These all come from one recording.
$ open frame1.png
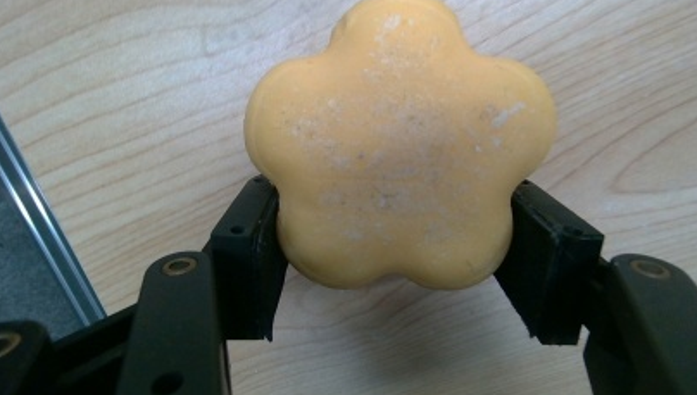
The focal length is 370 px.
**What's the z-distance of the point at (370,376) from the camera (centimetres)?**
13.1 cm

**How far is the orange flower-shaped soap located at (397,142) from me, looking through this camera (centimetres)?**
7.3 cm

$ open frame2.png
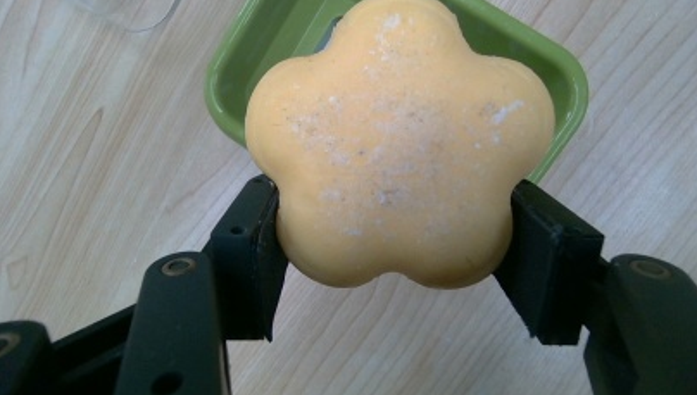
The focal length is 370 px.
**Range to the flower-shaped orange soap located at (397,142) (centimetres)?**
7.3 cm

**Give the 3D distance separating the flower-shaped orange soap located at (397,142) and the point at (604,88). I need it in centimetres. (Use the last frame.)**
13.8 cm

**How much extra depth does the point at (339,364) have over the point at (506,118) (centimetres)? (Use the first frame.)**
5.9 cm

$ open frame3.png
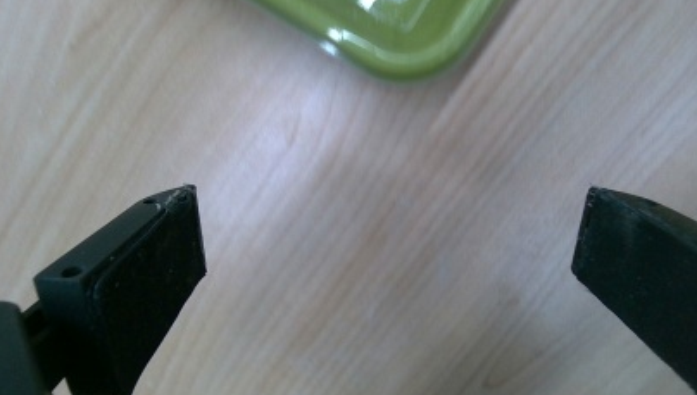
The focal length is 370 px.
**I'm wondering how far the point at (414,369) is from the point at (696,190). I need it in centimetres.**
12.5 cm

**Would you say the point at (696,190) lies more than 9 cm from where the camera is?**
yes

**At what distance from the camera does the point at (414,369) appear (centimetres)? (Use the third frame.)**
16.2 cm

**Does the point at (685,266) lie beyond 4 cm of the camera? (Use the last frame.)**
yes

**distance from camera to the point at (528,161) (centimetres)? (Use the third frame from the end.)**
7.5 cm

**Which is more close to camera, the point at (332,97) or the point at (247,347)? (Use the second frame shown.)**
the point at (332,97)

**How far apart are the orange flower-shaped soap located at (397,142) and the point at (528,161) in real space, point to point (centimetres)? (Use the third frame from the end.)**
2.7 cm

